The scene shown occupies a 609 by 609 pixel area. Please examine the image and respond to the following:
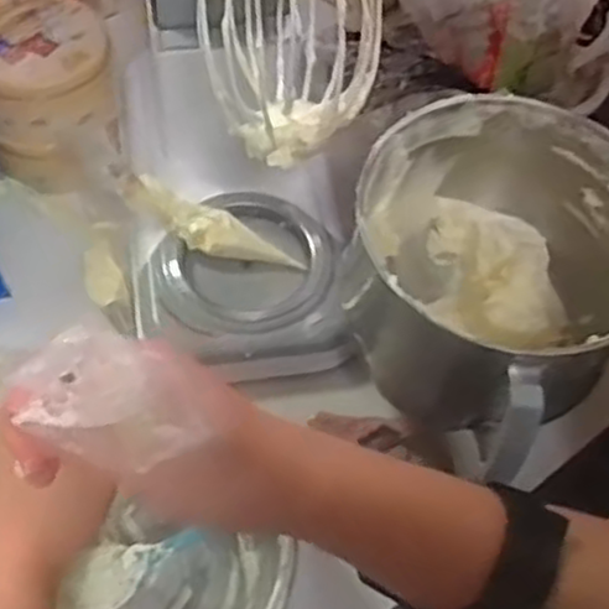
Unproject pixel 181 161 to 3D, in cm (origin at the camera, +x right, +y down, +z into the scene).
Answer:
(-12.1, -14.0, 85.7)

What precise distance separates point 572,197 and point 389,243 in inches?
6.17

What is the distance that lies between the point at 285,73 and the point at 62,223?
0.29m

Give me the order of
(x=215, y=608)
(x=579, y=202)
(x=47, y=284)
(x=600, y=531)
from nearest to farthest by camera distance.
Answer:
1. (x=600, y=531)
2. (x=215, y=608)
3. (x=579, y=202)
4. (x=47, y=284)

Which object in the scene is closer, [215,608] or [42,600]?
[42,600]

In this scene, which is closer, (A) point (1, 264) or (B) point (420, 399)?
(B) point (420, 399)

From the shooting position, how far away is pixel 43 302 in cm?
81.2

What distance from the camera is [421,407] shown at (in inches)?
27.78

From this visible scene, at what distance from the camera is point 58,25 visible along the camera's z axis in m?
0.81

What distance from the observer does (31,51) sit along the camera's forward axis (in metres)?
0.79

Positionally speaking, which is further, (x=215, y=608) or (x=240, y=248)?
(x=240, y=248)

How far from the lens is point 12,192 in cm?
86.3

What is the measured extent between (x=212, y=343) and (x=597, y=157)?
0.35 meters

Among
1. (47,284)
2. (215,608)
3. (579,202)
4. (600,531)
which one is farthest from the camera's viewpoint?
(47,284)

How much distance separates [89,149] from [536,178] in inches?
15.63

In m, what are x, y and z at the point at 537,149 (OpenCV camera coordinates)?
(0.196, -0.130, 0.749)

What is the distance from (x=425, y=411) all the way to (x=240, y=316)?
0.612 ft

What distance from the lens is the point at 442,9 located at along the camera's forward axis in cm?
76.7

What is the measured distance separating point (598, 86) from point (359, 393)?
0.35m

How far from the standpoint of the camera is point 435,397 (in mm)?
697

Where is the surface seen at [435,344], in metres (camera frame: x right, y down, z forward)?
(0.097, 0.030, 0.658)

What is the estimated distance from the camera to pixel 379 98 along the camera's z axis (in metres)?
0.76

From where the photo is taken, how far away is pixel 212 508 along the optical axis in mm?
324
